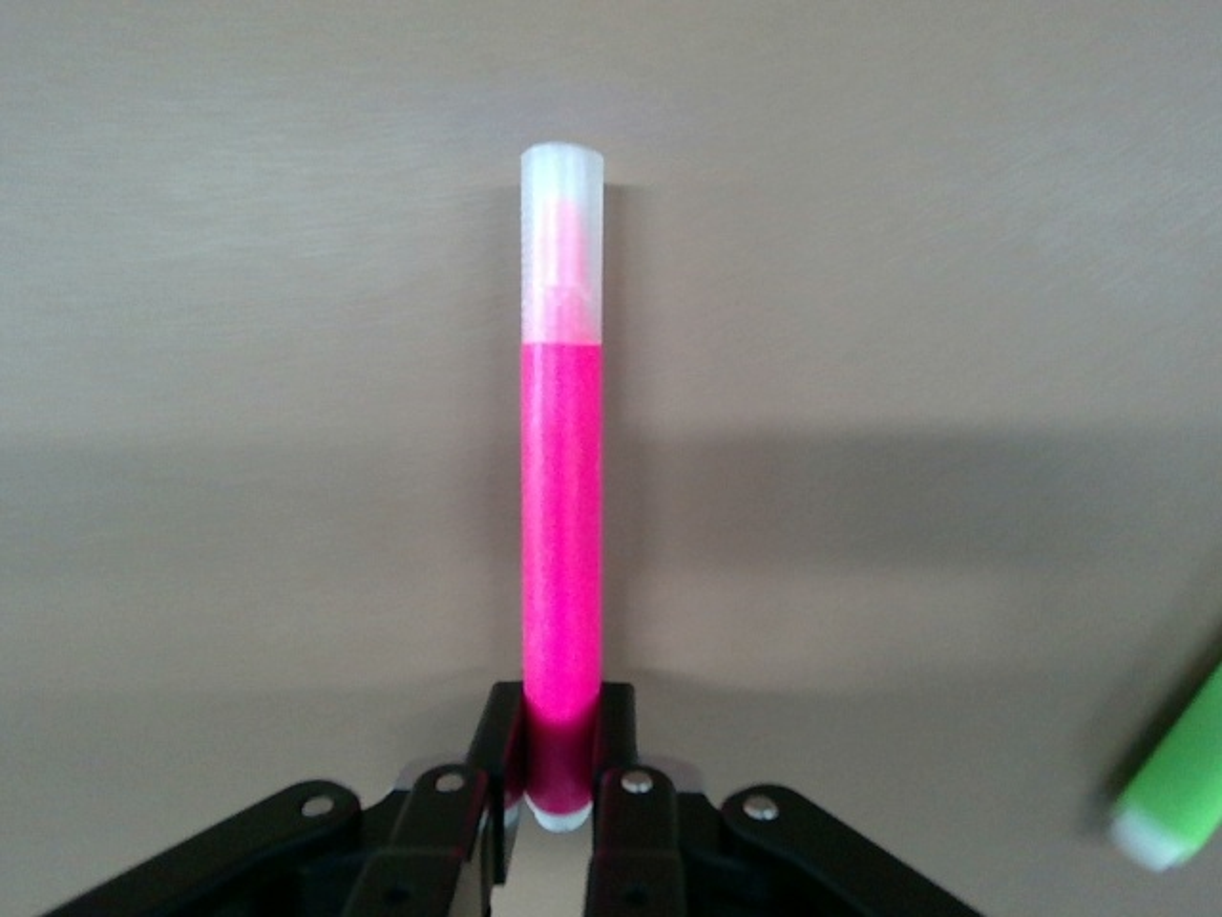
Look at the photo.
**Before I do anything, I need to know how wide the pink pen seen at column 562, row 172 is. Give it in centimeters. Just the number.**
1.5

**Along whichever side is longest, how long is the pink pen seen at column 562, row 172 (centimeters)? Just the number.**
13.3

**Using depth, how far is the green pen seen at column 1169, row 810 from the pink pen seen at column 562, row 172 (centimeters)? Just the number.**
18.6

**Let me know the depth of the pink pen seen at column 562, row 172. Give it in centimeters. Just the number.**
13.3

